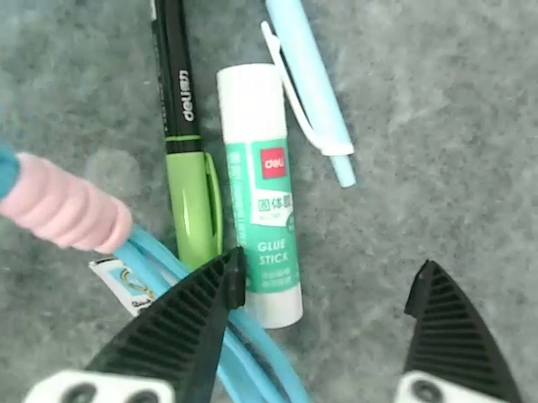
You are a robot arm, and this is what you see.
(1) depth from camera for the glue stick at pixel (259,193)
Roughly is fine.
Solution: 12 cm
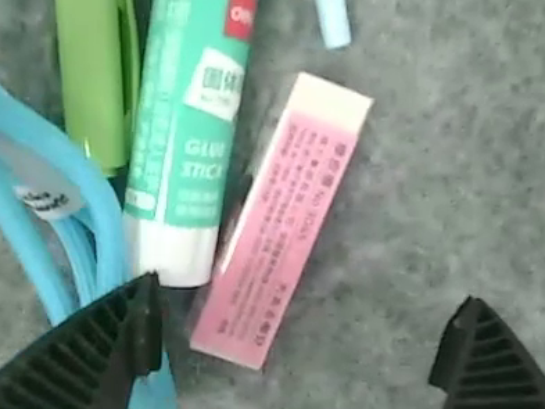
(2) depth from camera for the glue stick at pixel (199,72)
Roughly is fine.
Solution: 12 cm
